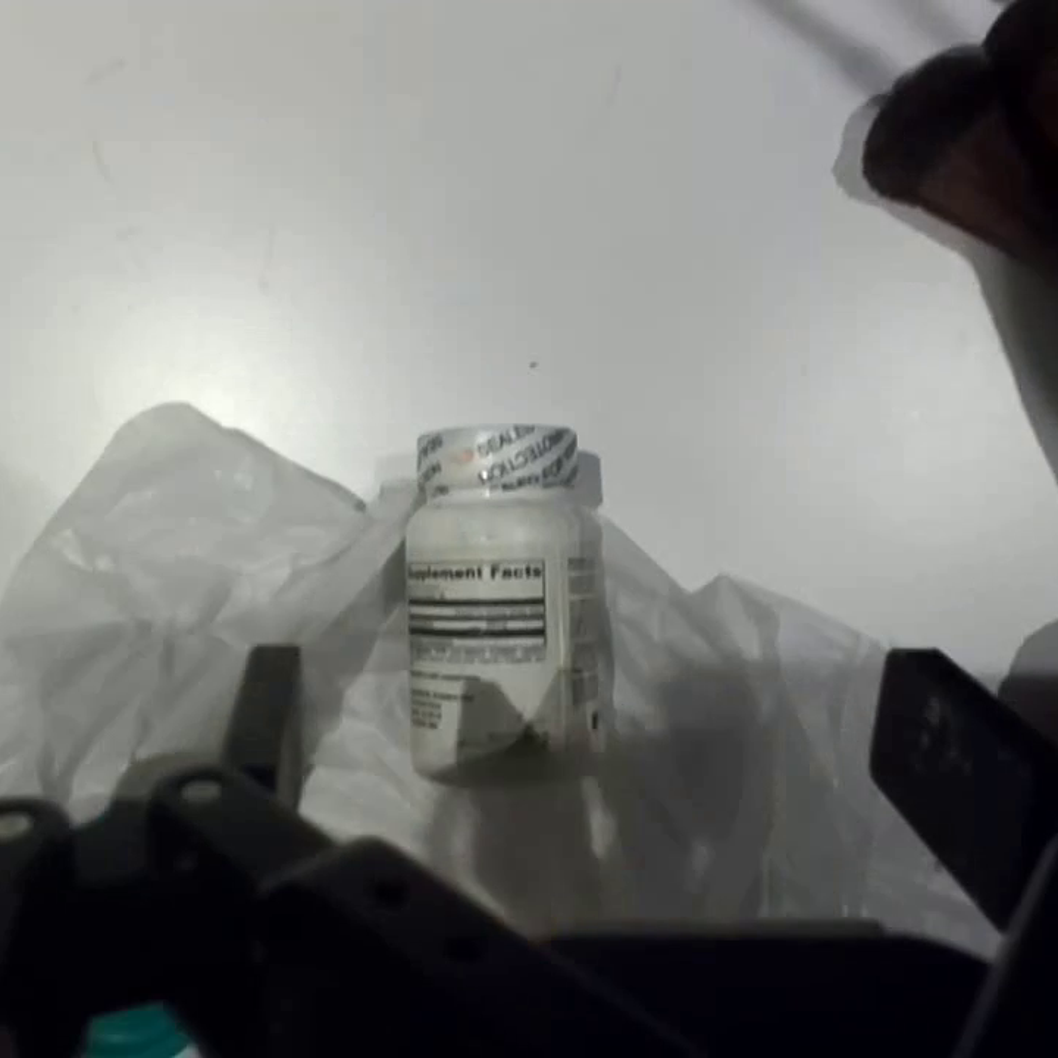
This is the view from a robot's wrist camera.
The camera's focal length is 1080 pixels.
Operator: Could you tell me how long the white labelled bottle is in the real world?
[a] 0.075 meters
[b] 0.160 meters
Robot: [a] 0.075 meters
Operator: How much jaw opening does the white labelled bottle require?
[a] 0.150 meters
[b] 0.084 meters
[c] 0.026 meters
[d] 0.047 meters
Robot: [d] 0.047 meters
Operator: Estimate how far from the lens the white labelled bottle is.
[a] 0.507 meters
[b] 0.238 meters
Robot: [b] 0.238 meters
